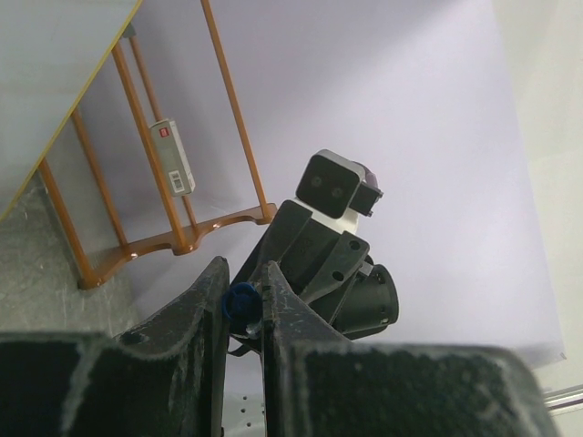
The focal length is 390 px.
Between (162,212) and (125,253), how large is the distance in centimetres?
16.8

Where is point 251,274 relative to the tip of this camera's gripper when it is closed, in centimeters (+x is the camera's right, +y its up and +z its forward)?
(-0.9, -1.8, 10.4)

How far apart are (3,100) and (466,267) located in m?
0.83

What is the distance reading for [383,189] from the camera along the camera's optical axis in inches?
32.39

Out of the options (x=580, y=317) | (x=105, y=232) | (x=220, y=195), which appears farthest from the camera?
(x=580, y=317)

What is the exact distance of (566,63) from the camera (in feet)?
2.77

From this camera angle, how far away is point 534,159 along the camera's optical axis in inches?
33.39

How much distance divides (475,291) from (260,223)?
0.50 meters

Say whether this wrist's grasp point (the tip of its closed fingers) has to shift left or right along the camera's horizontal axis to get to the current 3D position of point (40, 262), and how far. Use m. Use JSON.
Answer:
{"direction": "left", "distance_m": 0.299}

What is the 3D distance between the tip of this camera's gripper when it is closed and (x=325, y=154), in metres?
0.17

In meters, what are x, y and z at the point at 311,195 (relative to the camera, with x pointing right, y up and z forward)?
(0.015, 0.018, 0.309)

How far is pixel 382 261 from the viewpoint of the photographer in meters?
0.83

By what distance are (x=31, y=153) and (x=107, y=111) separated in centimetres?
51.9

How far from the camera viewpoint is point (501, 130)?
2.734ft

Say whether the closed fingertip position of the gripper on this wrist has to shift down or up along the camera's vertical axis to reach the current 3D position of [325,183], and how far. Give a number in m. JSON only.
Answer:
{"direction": "up", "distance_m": 0.045}

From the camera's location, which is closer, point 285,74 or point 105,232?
point 105,232

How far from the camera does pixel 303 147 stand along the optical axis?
80.7cm

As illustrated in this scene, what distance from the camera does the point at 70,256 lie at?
54.3cm

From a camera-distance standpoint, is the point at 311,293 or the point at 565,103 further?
the point at 565,103

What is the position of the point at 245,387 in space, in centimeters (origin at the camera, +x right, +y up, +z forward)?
(-9.4, -34.3, 78.9)

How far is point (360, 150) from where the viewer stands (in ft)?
2.68

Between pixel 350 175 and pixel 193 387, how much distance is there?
9.70 inches

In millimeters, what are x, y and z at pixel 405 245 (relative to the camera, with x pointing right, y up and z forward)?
(234, -55, 829)

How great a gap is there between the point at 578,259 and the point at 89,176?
3.220ft

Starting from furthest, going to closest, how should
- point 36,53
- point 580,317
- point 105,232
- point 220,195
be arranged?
point 580,317 > point 220,195 > point 105,232 > point 36,53

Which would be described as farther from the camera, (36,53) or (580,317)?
(580,317)

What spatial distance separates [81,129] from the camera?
0.67 metres
